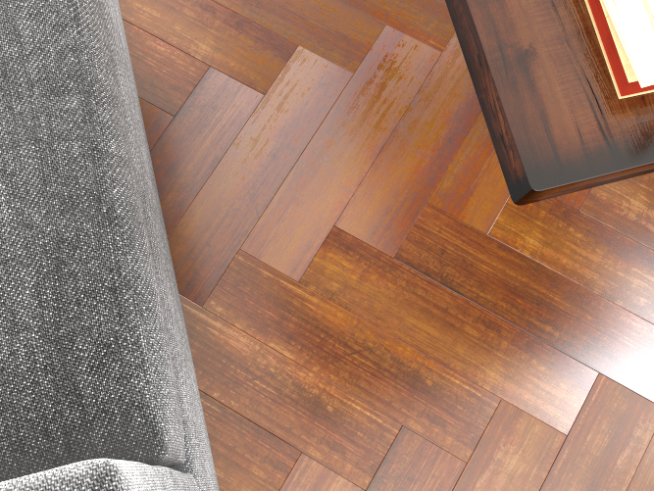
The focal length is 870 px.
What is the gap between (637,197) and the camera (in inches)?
66.8

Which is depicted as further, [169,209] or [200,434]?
[169,209]

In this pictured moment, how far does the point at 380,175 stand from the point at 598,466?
685 mm

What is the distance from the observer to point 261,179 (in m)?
1.74

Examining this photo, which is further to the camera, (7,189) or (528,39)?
(7,189)

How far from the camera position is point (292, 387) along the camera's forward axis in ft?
5.30

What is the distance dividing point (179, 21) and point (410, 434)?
98 cm

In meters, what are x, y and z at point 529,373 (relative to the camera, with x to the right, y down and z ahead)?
(0.38, 0.24, 1.60)

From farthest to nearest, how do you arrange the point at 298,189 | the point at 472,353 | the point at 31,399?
the point at 298,189 → the point at 472,353 → the point at 31,399

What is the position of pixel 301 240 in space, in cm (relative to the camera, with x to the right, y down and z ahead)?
(-5, -1, 170)

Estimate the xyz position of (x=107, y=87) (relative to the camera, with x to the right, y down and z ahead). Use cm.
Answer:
(-36, -26, 146)

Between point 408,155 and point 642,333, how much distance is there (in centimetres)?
57

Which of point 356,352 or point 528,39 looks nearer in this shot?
point 528,39

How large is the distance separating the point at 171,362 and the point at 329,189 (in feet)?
1.77

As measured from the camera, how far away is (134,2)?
74.0 inches

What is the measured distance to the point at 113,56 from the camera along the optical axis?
5.40 feet

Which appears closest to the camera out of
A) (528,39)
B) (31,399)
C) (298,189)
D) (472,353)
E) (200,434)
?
(528,39)

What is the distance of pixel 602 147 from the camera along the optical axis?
3.04ft

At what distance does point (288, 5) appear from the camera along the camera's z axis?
1.86 m

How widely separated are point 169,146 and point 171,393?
63cm

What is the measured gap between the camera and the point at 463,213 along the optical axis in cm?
170

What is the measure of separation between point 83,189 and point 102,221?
0.06m

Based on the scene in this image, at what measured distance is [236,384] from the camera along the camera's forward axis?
5.32ft
